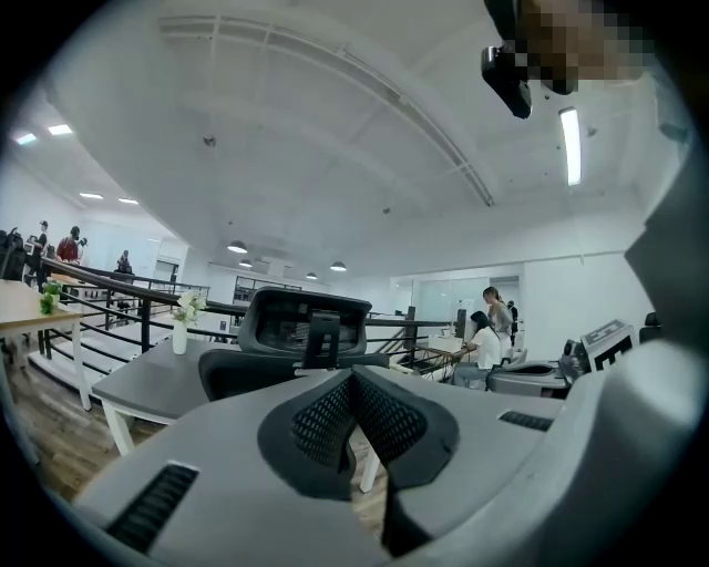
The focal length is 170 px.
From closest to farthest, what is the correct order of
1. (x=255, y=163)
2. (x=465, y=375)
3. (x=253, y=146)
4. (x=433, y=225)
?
(x=465, y=375) → (x=253, y=146) → (x=255, y=163) → (x=433, y=225)

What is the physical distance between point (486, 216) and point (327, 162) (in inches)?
122.80

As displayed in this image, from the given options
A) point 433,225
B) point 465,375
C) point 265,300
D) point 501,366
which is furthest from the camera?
point 433,225

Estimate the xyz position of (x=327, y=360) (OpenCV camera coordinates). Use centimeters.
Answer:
(-5.6, 15.8, 32.0)

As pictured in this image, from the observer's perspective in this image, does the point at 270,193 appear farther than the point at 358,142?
Yes

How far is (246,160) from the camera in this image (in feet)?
7.203

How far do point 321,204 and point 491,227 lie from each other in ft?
11.600

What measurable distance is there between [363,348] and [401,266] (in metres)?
3.807

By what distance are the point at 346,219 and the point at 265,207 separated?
6.585 ft

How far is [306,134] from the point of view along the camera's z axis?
1870mm

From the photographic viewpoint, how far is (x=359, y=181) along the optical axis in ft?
9.119

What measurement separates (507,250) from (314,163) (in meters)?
3.701

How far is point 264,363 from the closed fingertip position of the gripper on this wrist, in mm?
299

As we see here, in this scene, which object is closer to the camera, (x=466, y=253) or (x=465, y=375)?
(x=465, y=375)

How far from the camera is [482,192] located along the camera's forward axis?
228.5 centimetres

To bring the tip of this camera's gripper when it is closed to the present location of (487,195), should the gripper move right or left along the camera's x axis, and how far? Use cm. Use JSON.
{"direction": "right", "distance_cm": 240.4}

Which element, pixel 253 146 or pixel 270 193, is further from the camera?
pixel 270 193

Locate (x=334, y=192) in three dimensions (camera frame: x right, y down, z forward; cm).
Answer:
(-41.8, -185.2, 310.3)

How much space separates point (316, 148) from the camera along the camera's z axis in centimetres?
213.1

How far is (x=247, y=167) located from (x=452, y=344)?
416.2 centimetres

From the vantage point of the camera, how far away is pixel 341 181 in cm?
279.7

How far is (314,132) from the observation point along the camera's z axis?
1.846m

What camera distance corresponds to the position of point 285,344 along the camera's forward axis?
0.351m

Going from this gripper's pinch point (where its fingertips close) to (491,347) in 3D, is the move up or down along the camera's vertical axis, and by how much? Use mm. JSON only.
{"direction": "down", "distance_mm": 660}

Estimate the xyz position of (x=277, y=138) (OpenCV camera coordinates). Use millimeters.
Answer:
(-1158, -2175, 1896)

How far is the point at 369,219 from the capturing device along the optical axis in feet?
13.041

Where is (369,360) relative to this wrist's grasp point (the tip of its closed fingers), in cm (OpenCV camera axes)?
(3.2, 15.7, 32.0)
